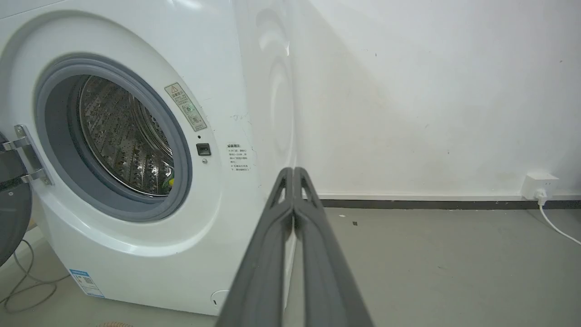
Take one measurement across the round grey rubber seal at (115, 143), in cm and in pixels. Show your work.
Actual size ≈ 33.2 cm
Opposite edges: (53, 64), (170, 214)
Size in the image = √((170 − 53)² + (214 − 64)²) = 190 px
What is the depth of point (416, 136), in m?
0.81
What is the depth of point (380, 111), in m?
0.80
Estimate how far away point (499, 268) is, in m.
0.65
